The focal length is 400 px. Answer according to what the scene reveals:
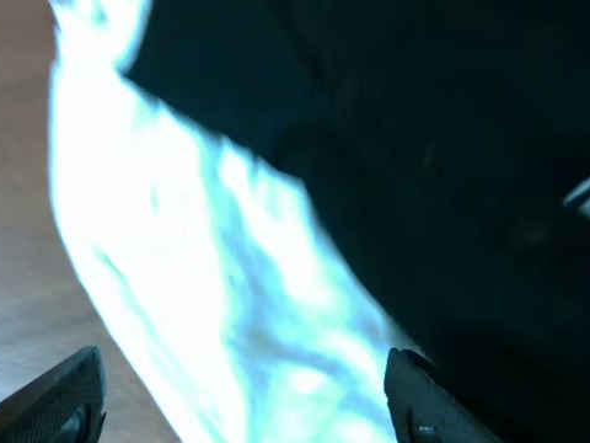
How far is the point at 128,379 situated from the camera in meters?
0.143

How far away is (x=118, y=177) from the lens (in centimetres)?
16.6

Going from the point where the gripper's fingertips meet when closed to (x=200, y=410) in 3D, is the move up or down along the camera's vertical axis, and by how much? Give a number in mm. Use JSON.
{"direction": "down", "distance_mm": 34}

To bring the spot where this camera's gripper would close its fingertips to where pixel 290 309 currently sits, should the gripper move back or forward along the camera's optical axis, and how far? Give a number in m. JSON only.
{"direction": "forward", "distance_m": 0.058}

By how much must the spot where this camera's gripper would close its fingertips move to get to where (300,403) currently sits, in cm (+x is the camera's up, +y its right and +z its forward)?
(-3.0, 1.2, 4.8)

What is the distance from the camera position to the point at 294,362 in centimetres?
14.7

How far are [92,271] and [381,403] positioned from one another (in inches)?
4.75

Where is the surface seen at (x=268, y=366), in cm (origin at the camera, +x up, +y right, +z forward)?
(-5.3, -1.0, 14.6)

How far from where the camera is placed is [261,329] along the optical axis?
0.150 metres

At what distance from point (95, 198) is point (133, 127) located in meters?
0.036

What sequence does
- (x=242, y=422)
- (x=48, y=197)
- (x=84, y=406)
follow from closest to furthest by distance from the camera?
(x=84, y=406), (x=242, y=422), (x=48, y=197)

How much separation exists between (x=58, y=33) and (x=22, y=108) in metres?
0.044

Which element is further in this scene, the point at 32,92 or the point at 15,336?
the point at 32,92

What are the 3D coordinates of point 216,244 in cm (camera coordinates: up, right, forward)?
(-0.9, -3.2, 15.8)

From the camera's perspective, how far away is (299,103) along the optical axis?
0.566 ft

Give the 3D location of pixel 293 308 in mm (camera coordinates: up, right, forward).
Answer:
(-33, -1, 152)

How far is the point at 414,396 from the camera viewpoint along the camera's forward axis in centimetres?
8.4

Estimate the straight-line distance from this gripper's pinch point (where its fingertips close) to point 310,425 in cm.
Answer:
6.1

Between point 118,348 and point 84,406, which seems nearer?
point 84,406

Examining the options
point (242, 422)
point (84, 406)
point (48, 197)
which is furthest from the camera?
point (48, 197)

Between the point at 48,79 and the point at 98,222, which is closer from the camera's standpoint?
the point at 98,222

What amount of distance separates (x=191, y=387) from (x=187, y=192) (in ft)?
0.250

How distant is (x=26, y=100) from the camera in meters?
0.177

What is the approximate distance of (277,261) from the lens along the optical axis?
15.7 centimetres

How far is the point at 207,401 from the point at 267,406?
22 mm

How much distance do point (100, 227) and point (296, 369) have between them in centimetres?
9.8

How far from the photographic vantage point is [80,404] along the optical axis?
0.252ft
